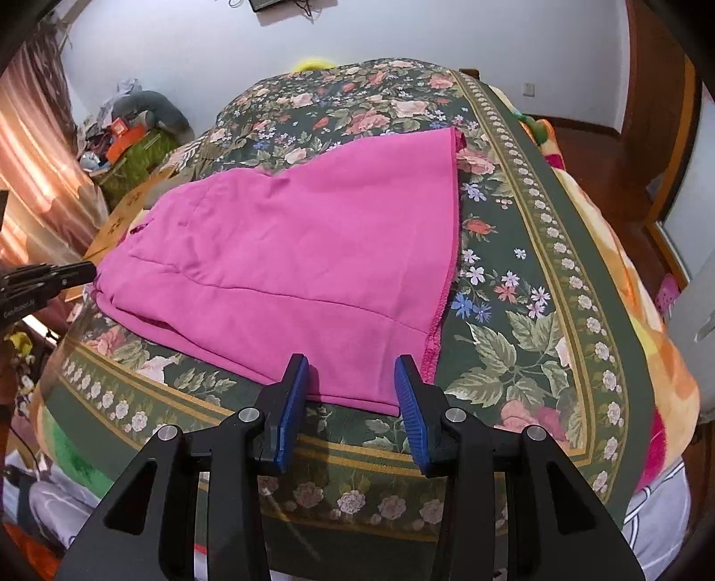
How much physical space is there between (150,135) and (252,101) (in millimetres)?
1173

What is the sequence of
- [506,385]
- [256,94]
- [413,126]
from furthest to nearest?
[256,94]
[413,126]
[506,385]

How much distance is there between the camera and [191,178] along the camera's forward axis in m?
0.518

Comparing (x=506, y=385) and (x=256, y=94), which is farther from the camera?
(x=256, y=94)

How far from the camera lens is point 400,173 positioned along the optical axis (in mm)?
205

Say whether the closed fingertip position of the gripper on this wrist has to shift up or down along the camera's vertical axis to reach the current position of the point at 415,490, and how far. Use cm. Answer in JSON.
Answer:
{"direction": "down", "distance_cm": 4.1}

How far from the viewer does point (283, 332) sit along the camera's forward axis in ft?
0.442

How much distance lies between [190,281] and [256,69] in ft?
5.266

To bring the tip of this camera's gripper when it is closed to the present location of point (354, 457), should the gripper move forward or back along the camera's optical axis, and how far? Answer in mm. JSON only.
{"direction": "back", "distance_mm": 33}

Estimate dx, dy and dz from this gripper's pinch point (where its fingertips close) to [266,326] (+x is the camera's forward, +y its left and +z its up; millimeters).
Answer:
(8, 44, 21)

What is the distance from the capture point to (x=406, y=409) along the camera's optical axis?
0.091m

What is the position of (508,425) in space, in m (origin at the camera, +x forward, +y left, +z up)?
(0.102, -0.074, -0.060)

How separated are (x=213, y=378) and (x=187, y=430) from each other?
31 mm

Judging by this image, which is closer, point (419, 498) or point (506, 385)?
point (419, 498)

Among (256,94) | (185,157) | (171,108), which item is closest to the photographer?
(256,94)

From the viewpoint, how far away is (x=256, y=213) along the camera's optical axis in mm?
212

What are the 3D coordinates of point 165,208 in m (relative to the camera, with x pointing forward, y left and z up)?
(0.231, 0.192, 0.091)

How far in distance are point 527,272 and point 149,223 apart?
0.338 metres

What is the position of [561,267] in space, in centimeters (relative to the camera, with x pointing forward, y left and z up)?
(15.1, -14.9, 2.1)

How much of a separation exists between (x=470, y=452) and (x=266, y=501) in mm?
79

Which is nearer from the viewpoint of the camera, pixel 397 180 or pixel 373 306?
pixel 373 306

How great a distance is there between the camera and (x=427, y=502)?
0.275ft

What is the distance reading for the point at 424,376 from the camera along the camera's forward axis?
0.405ft

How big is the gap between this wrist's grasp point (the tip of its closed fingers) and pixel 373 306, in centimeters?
3.5

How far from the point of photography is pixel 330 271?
15.9 centimetres

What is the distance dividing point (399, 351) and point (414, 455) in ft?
0.193

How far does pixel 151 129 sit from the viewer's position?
113.8 centimetres
